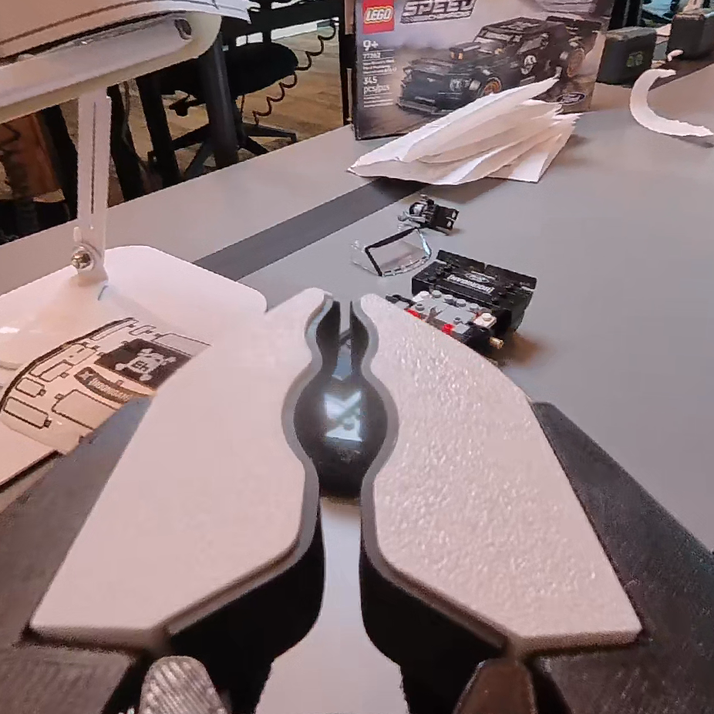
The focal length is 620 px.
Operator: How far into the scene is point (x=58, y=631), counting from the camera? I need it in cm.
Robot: I'd say 6.3 cm.
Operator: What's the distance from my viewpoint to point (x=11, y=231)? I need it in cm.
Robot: Estimated at 197.2 cm.
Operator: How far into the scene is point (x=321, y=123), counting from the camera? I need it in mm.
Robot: Roughly 2969 mm.
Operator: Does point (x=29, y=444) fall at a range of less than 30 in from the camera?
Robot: Yep.
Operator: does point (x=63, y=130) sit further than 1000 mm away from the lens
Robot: Yep.
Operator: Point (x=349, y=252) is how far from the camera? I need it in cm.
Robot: The camera is 45.1 cm from point (x=349, y=252).
